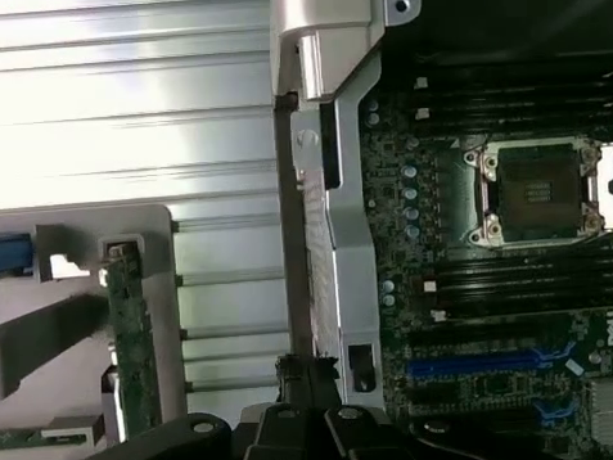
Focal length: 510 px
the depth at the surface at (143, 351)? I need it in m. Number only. 0.314
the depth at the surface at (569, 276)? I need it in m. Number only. 0.366
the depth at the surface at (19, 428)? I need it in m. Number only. 0.356
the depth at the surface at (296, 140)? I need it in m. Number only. 0.220
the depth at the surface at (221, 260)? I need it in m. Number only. 0.368
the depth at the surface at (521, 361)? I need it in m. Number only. 0.366
